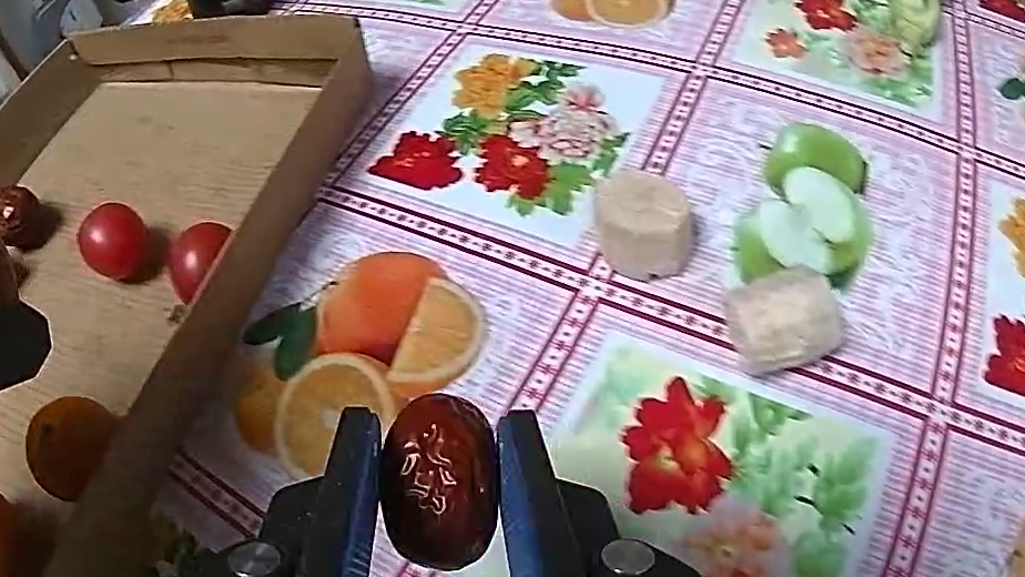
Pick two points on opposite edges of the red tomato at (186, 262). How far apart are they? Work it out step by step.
Physical size ≈ 2.7 cm
Edges: (173, 286), (211, 222)
Apparent size = √((211 − 173)² + (286 − 222)²) = 74 px
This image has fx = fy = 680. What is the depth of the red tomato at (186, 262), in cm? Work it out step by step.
Distance from the camera = focal length × physical size / apparent size = 680 × 2.7 / 74 = 24.8 cm
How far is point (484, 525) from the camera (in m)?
0.109
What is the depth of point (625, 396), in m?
0.195
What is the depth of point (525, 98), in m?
0.289
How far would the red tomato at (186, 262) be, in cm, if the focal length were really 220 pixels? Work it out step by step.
Distance from the camera = focal length × physical size / apparent size = 220 × 2.7 / 74 = 8.0 cm
